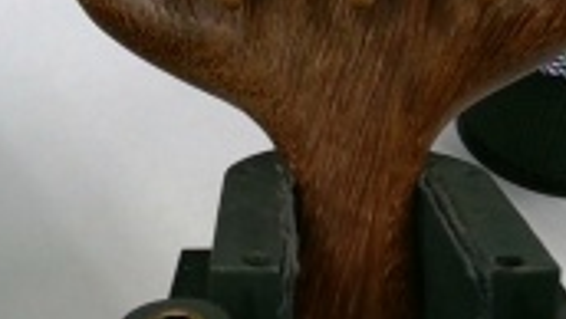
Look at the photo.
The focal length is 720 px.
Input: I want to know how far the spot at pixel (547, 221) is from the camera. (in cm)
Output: 28.2cm.
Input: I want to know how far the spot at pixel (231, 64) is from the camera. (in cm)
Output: 9.1cm.
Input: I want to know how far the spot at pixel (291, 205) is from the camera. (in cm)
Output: 8.8cm.
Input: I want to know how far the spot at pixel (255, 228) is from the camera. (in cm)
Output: 8.1cm.
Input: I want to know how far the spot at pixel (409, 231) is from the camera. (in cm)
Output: 9.0cm.
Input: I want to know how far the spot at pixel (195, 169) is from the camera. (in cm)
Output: 29.3cm.
